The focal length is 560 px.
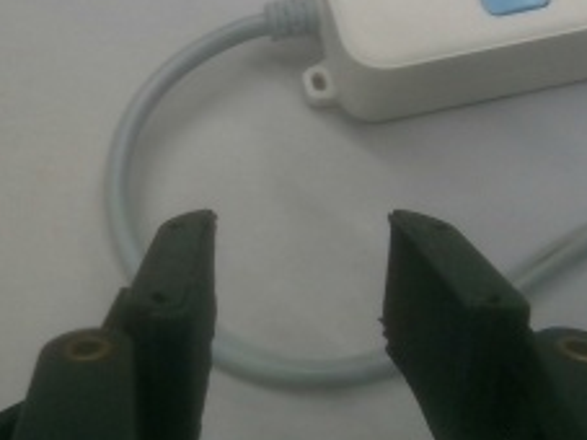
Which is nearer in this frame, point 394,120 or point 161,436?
point 161,436

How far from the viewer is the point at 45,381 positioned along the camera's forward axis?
0.204 feet

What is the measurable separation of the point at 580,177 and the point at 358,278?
2.89 inches

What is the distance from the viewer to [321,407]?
0.486 ft

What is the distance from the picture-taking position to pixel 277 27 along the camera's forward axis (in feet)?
0.567

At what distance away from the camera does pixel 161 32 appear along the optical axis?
0.636ft

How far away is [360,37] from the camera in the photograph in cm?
15.6

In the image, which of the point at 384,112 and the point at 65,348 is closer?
the point at 65,348

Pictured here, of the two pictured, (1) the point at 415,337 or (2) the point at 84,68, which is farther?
(2) the point at 84,68

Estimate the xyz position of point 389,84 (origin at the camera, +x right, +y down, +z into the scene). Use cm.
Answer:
(2.6, -3.8, 16.0)

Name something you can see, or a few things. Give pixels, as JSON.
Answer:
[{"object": "grey cord", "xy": [117, 166]}]

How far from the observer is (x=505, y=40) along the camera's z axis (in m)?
0.156

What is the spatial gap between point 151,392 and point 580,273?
0.433 ft

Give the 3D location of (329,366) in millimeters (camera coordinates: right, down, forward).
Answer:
(9, 38, 149)

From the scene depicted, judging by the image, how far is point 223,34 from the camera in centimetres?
17.3

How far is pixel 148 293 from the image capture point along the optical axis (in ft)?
0.247

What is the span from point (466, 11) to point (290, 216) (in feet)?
0.247
